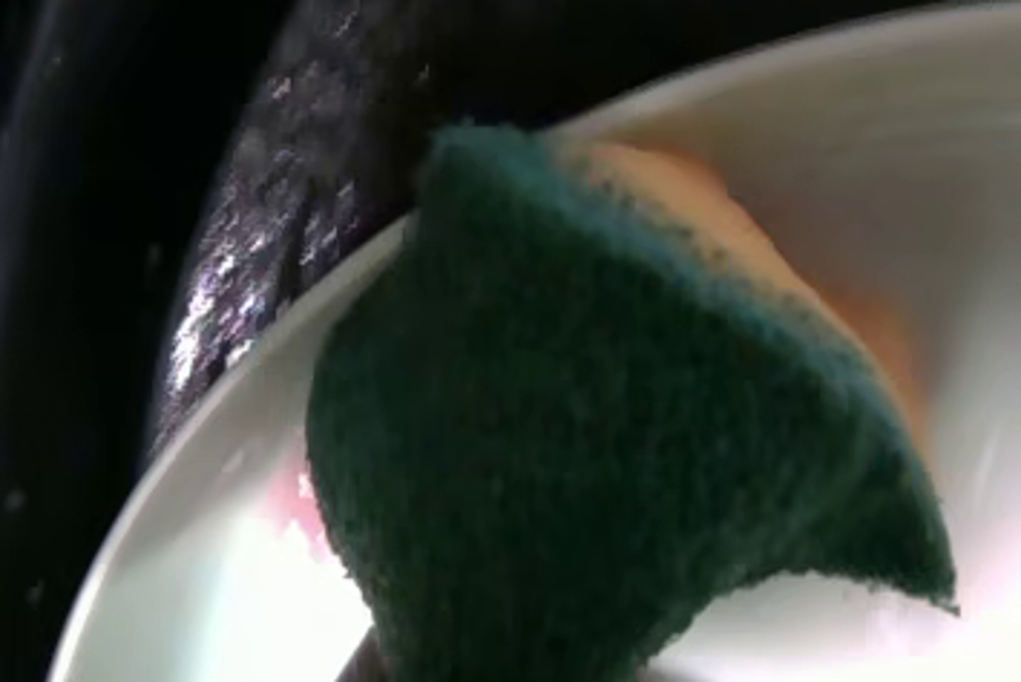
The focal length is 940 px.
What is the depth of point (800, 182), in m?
0.08
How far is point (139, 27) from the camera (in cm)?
7.7
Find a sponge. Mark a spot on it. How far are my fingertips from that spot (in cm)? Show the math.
Where the fingertips would meet: pixel (449, 678), depth ≈ 9.5 cm
Sponge: pixel (608, 433), depth ≈ 7.2 cm
Ahead = object depth - fingertip depth = 7.2 - 9.5 = -2.3 cm
Right of the fingertips ≈ 1.2 cm
Down from the fingertips ≈ -2.7 cm
Straight-line distance = sqrt(ahead^2 + right^2 + down^2) = sqrt((-2.3)^2 + 1.2^2 + (-2.7)^2) = 3.7 cm
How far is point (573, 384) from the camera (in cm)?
7.1
